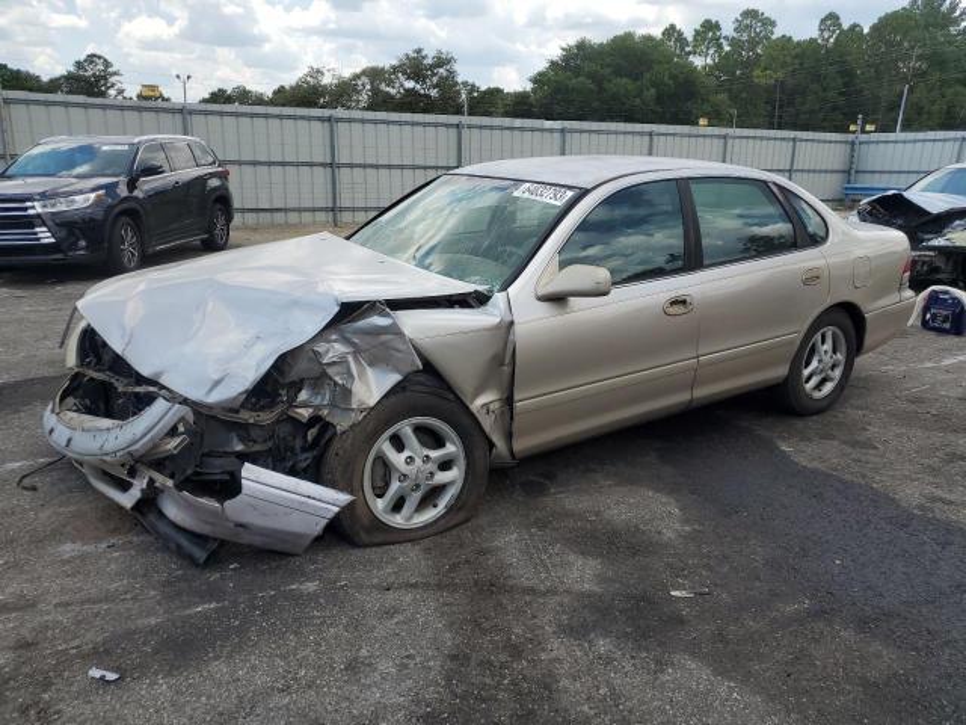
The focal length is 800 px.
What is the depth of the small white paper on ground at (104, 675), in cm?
257.6
